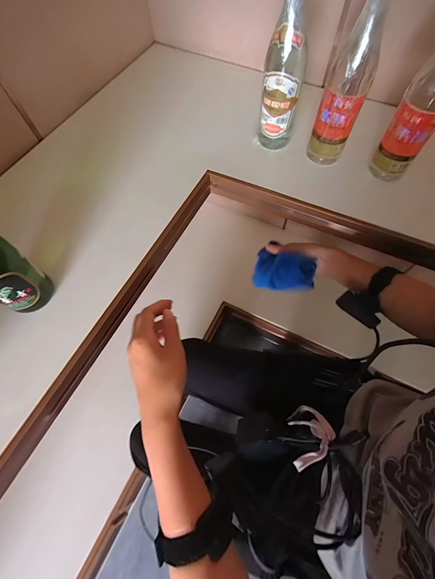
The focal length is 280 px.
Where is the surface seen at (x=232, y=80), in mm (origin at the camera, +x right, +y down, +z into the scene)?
(42, -567, 727)

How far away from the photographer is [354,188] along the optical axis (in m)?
0.696

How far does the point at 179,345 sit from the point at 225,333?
873 mm

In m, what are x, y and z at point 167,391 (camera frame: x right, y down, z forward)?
(-0.049, 0.103, 0.288)

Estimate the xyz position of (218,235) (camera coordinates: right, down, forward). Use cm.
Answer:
(0.5, -16.0, 81.6)

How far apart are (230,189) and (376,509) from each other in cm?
51.4

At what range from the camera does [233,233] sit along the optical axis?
0.815 meters

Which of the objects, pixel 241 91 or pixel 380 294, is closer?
pixel 380 294

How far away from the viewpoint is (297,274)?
0.540m

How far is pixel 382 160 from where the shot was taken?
18.84 inches

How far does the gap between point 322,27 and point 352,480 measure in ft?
2.803

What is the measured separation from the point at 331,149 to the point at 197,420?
0.942m

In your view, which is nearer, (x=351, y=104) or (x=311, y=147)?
(x=351, y=104)

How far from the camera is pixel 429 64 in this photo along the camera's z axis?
1.212ft

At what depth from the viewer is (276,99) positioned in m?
0.462

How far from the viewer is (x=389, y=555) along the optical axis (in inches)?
8.91

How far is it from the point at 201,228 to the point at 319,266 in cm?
38.2

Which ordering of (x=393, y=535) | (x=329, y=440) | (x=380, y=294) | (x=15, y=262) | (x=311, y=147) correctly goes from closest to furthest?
1. (x=393, y=535)
2. (x=15, y=262)
3. (x=329, y=440)
4. (x=380, y=294)
5. (x=311, y=147)

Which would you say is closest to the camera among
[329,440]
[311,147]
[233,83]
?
[329,440]

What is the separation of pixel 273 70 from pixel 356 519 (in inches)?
24.01

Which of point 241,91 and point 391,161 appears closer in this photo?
point 391,161

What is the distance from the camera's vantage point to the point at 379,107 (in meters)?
0.603

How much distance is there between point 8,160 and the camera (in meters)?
0.565
